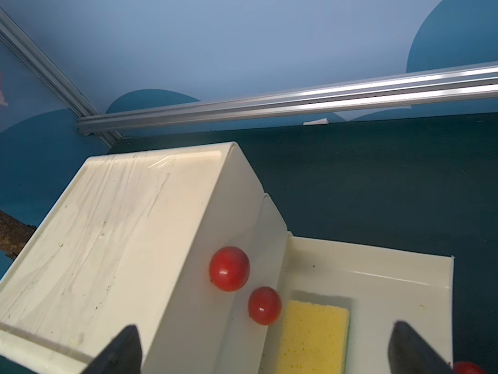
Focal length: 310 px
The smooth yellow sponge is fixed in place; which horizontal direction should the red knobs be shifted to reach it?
right
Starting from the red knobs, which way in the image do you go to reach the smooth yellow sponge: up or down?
down
